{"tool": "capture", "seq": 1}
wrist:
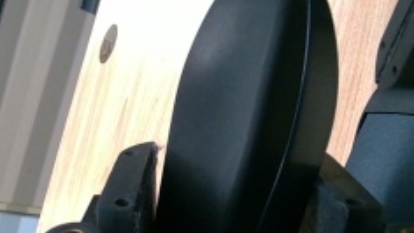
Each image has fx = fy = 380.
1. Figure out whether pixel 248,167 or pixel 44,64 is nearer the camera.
Pixel 248,167
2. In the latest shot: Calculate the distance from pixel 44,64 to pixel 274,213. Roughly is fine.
Around 150cm
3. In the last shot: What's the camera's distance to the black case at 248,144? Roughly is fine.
Around 6cm
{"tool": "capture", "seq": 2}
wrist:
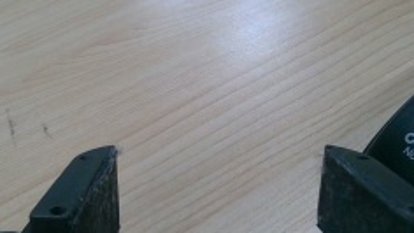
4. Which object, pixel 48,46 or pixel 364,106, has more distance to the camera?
Pixel 48,46
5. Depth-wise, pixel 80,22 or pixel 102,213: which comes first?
Pixel 102,213
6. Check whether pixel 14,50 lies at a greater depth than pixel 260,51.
Yes
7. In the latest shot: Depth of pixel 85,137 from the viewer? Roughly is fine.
Around 23cm
